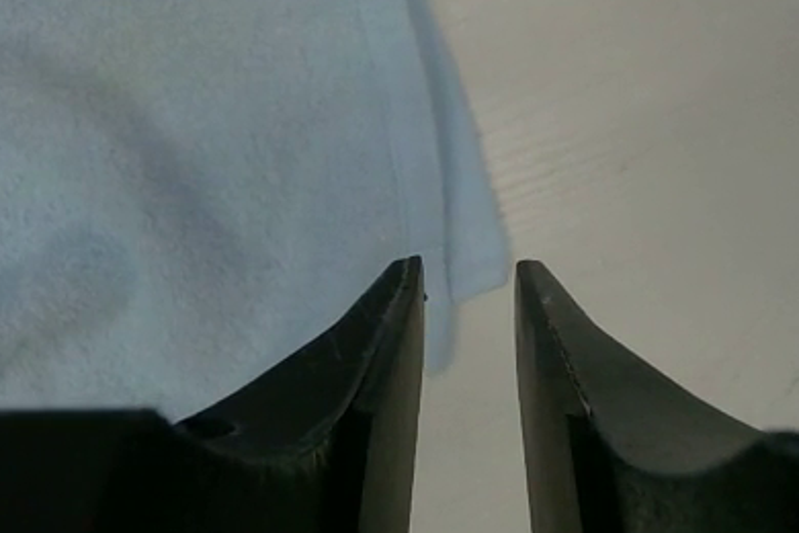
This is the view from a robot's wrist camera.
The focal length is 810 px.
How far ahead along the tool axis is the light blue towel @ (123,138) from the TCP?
8.8 centimetres
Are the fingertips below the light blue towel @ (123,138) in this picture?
yes
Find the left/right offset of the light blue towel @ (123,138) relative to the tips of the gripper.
10.8 centimetres left
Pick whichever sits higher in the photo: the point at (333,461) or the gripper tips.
the gripper tips
